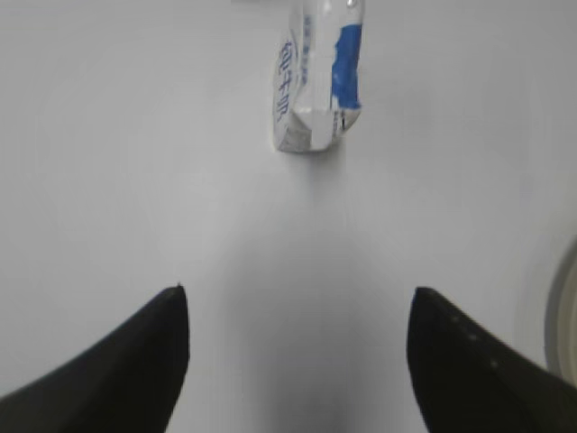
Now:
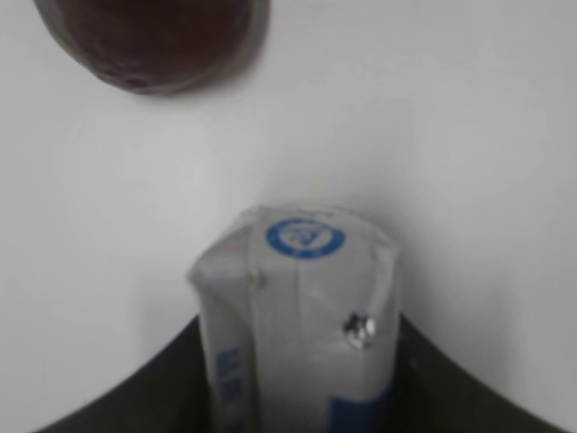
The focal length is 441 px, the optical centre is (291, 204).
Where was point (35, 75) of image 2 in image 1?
out of view
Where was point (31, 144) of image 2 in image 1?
[175, 21]
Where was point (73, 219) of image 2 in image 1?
[194, 63]
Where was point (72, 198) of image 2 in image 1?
[195, 51]
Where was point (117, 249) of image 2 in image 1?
[217, 81]
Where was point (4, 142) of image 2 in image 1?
[160, 19]
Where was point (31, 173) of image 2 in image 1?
[173, 36]
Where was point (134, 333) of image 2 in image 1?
[224, 126]
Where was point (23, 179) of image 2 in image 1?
[169, 39]
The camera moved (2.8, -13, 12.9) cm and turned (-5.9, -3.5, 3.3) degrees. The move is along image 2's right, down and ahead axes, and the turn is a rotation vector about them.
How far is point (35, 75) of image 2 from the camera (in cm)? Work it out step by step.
In image 1: out of view, so can't triangulate
Depth ≈ 16.6 cm
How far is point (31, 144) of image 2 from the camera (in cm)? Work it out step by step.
In image 1: (175, 21)
Lens distortion: small
Corrected for the turn = (175, 21) rotated by (5.9, 3.5, -3.3) degrees = (187, -25)
Parallax in y = -25 - 144 = -169 px
Pixels from centre = -25 - 204 = -229 px
Depth = (focal length * move down - pixels from centre * move ahead) / parallax = (441 * (-13) - (-229) * 12.9) / (-169) = (-5733 - (-2954.1)) / (-169) = -2778.9 / (-169) = 16.4 cm
